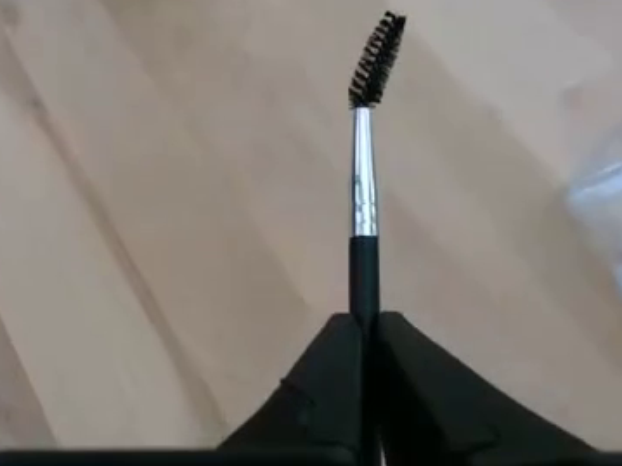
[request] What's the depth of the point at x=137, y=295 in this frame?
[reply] roughly 19.7 cm
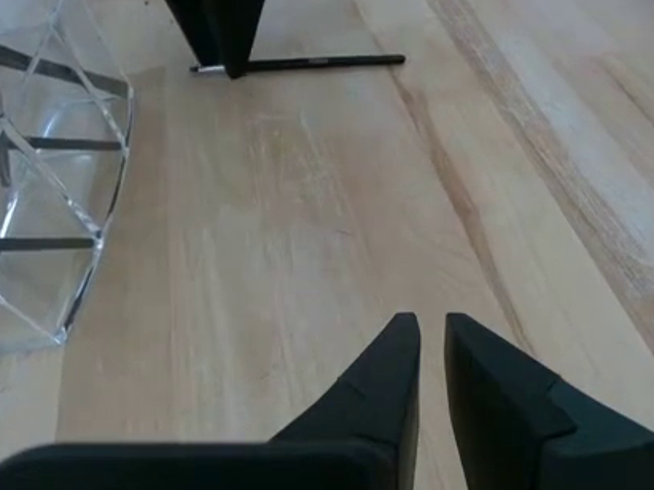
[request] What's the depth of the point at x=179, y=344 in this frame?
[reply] roughly 22.9 cm
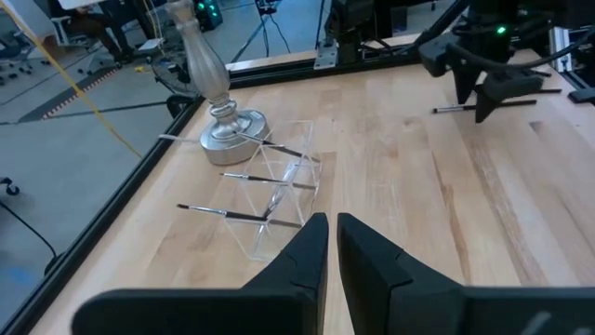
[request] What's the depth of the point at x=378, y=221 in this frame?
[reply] roughly 36.9 cm
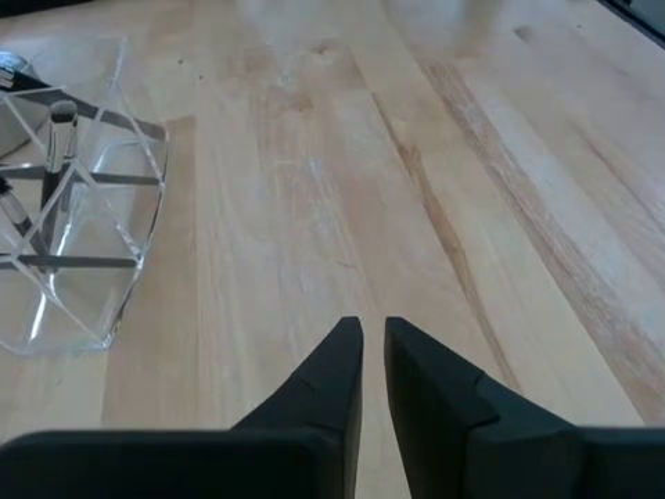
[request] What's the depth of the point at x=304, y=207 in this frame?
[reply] roughly 28.5 cm
